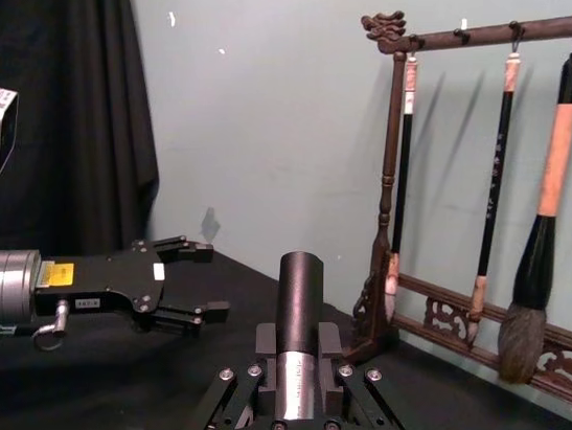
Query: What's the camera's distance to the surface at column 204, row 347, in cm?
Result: 47.3 cm
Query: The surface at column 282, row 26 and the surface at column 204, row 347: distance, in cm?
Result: 45.5 cm
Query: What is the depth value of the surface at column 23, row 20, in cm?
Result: 78.7 cm
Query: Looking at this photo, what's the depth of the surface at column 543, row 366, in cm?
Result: 34.2 cm
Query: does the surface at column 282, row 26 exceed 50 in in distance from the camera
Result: No
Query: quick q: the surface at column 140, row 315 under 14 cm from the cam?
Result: No
